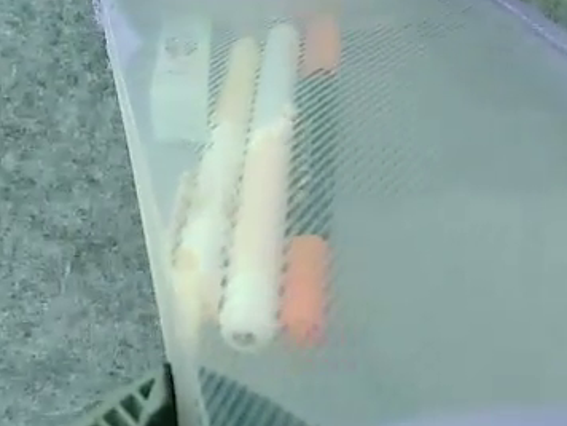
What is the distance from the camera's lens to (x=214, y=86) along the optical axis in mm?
161

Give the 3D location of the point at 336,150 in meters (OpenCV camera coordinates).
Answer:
(0.011, -0.013, 0.159)

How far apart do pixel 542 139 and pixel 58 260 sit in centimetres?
15.6

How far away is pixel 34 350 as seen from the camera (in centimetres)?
24.0

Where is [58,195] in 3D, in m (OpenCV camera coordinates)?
(-0.076, -0.006, 0.241)

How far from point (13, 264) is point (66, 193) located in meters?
0.030

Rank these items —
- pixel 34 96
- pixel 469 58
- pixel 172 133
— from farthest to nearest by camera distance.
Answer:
pixel 34 96 > pixel 469 58 > pixel 172 133

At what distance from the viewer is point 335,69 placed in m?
0.168

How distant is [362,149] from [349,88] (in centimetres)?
1.5

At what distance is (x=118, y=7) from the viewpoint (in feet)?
0.795

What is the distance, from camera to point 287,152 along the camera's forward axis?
0.156m

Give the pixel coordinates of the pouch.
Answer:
[478, 257]

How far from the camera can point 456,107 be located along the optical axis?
17.1 cm

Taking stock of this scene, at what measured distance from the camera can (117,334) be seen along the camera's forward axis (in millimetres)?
247

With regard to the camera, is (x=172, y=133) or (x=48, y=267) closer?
(x=172, y=133)

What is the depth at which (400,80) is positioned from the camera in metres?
0.171

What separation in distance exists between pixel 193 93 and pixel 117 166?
9.3 centimetres

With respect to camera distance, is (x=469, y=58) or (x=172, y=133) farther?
(x=469, y=58)
